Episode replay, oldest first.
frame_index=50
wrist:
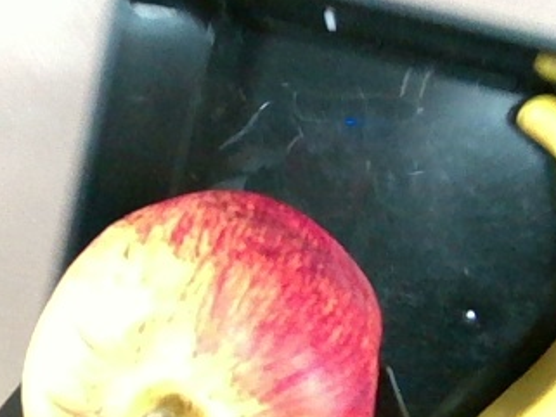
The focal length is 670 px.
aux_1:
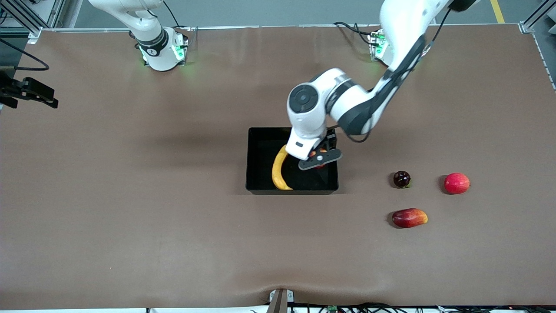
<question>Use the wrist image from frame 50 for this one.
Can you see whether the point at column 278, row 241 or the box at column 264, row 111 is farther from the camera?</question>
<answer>the box at column 264, row 111</answer>
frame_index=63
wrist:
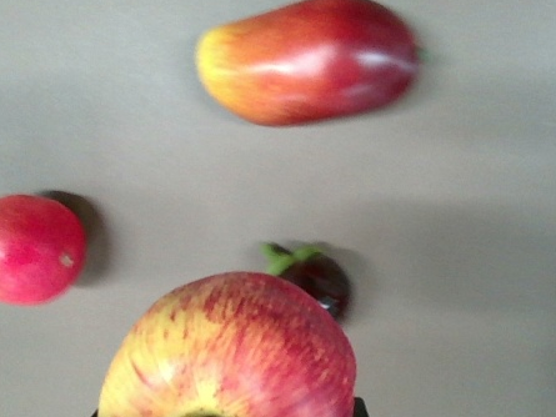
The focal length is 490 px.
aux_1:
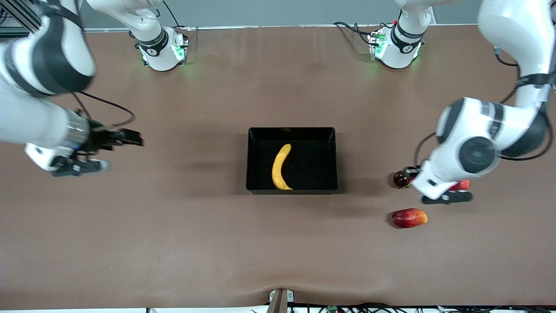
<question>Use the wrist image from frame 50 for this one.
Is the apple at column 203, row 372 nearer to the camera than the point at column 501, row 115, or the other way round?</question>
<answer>the apple at column 203, row 372</answer>
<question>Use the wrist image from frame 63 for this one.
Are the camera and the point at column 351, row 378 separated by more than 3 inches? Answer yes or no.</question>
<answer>yes</answer>
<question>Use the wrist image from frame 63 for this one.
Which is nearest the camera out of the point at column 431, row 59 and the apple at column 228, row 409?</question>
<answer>the apple at column 228, row 409</answer>
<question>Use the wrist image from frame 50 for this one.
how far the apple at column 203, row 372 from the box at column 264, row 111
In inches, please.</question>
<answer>7.9 inches</answer>
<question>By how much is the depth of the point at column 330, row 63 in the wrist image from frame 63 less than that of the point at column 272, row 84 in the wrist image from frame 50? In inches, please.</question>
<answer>2.2 inches</answer>
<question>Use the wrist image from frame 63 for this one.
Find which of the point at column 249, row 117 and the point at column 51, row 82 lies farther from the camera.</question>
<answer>the point at column 51, row 82</answer>
